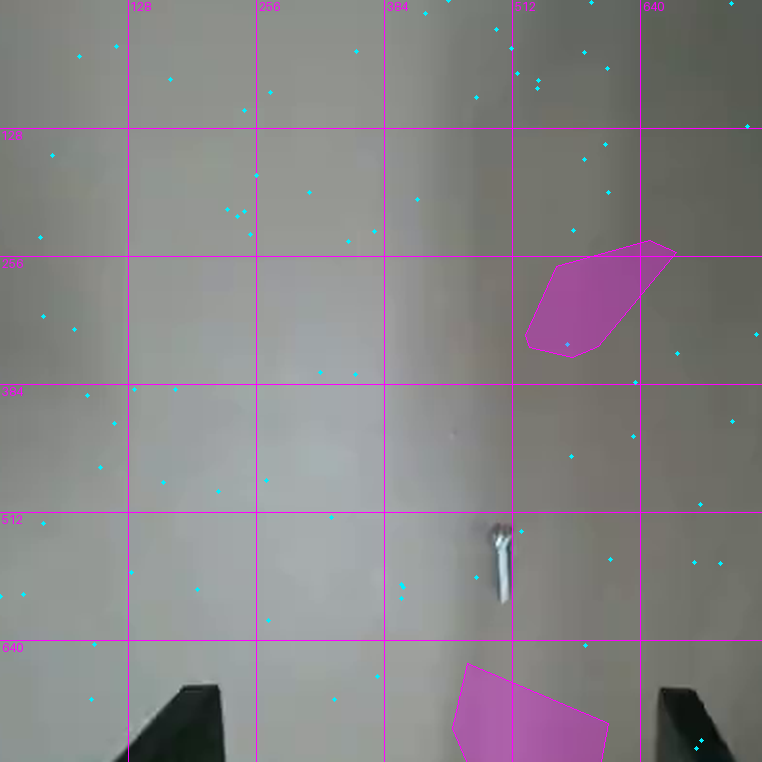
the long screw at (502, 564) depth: 33 cm
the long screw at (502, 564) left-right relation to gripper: right
